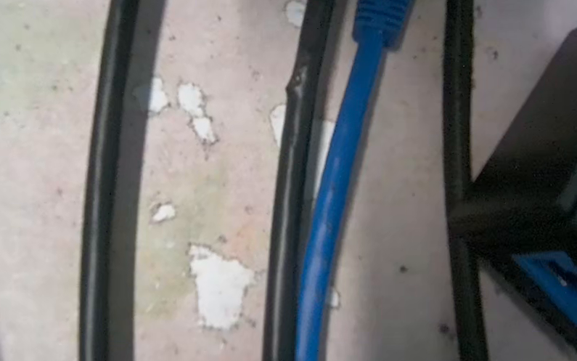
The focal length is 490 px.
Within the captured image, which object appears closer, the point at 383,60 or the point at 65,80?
the point at 65,80

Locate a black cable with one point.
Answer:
[280, 221]

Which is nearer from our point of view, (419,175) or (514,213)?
(514,213)

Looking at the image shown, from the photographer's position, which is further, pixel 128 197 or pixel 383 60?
pixel 383 60

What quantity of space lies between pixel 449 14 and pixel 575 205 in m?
0.05

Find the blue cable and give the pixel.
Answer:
[322,258]

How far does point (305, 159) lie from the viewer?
0.365ft

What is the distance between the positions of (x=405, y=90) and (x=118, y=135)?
0.230ft

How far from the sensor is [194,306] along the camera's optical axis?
0.342 ft

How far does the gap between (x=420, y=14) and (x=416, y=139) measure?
32mm

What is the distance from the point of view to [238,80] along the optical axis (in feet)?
0.37

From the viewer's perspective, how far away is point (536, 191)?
9.6cm

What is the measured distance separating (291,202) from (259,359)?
0.104 feet

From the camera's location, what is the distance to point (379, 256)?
11.7 cm

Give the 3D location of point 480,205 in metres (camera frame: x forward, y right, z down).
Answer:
(0.109, 0.040, 0.005)

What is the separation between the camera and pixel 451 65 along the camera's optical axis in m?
0.12

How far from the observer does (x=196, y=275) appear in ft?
0.34

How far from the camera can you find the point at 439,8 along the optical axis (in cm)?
13.0

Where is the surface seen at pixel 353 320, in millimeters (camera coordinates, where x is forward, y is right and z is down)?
(113, 14, 29)
